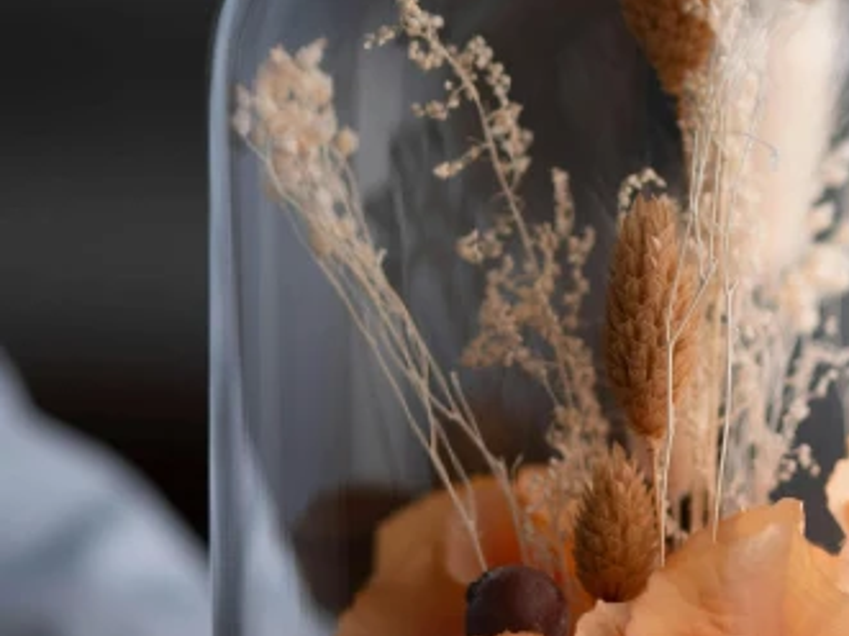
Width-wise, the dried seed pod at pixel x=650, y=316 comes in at 1.1 cm.
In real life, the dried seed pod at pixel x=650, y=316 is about 3.0 cm long.
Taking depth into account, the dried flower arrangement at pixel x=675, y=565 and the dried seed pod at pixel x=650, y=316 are 3.3 cm apart.
